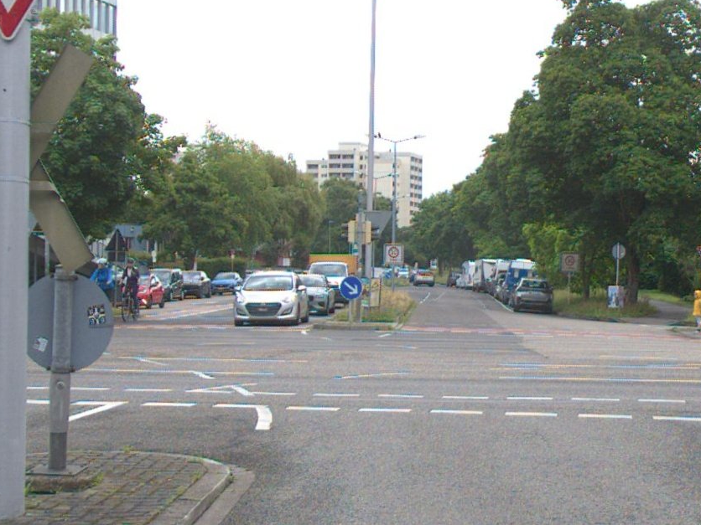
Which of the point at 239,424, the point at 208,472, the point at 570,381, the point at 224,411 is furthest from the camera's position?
the point at 570,381

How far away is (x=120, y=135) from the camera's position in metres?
41.7

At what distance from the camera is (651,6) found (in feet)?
186

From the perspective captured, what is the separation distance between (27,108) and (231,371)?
25.8 m

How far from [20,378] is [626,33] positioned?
44.7m

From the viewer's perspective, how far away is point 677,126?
184ft

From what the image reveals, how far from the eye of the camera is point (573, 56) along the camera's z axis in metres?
60.0

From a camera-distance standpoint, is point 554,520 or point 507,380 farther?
point 507,380

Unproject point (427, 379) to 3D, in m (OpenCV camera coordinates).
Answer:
(0.99, 1.45, 17.48)

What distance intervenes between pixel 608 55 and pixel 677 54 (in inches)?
115

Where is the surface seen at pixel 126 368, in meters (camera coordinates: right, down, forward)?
(-3.10, 1.41, 19.21)

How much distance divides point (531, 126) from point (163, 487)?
49883mm

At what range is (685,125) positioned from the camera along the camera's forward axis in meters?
54.1

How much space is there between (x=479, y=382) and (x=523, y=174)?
4131 cm

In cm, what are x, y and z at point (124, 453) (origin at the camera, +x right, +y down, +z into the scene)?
(-164, 134, 1010)

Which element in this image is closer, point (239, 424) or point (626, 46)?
point (239, 424)

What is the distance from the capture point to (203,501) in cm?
814

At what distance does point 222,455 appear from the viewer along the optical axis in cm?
1024

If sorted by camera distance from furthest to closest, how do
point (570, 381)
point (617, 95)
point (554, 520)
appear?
point (617, 95) > point (570, 381) > point (554, 520)

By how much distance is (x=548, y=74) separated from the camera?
57.4 metres

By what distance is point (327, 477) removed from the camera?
9.18 m

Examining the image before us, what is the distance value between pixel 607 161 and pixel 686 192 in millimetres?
3448
